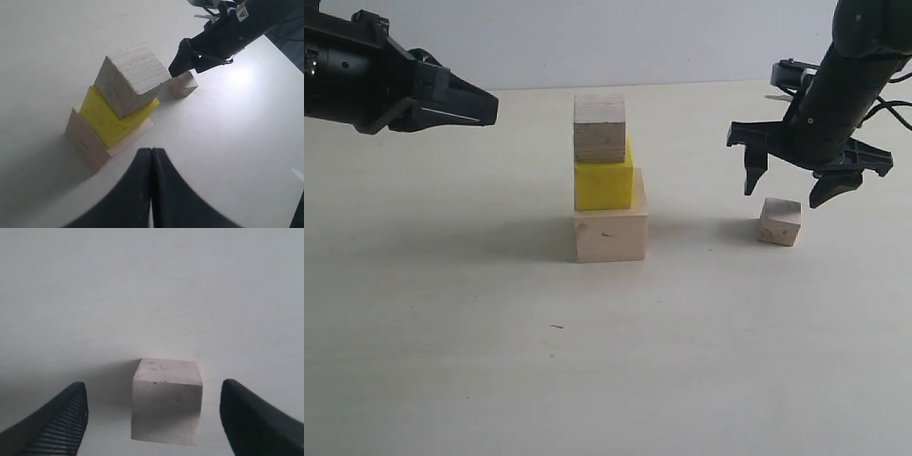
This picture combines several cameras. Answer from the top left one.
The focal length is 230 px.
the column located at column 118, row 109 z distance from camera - 9.3 inches
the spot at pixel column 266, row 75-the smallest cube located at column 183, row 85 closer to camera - the smallest cube located at column 183, row 85
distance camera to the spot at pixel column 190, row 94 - 19.5 inches
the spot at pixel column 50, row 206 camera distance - 11.8 inches
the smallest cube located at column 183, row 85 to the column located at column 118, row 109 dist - 9.3 inches
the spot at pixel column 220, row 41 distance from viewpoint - 13.8 inches
